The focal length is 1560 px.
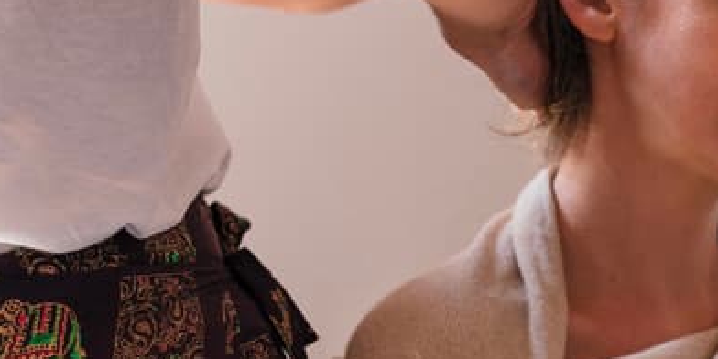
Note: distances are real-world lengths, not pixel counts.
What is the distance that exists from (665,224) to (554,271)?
12cm

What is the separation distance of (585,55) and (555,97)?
5 cm

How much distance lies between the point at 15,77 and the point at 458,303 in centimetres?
51

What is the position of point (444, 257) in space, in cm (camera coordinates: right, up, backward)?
(15, -14, -280)

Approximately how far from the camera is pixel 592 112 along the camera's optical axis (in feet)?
4.44

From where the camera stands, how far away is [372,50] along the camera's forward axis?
8.42ft

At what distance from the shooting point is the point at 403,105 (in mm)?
2654

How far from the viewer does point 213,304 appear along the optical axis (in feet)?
3.45

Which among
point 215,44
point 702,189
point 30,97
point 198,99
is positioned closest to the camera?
point 30,97

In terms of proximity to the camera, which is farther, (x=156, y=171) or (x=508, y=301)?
(x=508, y=301)

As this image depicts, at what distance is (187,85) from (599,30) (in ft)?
1.37

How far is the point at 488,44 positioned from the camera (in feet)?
3.77

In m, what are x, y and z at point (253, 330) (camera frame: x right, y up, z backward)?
(-0.07, -0.10, -1.09)

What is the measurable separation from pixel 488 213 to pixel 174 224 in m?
1.91

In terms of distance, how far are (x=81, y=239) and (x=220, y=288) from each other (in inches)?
5.3

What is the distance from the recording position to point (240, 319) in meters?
1.08

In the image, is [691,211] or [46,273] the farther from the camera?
[691,211]

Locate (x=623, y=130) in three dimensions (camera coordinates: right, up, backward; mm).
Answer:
(227, 42, -1328)

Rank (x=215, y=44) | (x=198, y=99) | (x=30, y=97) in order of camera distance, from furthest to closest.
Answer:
(x=215, y=44) → (x=198, y=99) → (x=30, y=97)

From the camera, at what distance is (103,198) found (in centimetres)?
97

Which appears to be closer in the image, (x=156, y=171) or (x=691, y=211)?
(x=156, y=171)

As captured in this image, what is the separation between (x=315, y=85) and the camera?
245cm

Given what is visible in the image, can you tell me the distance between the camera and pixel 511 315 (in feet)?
4.27
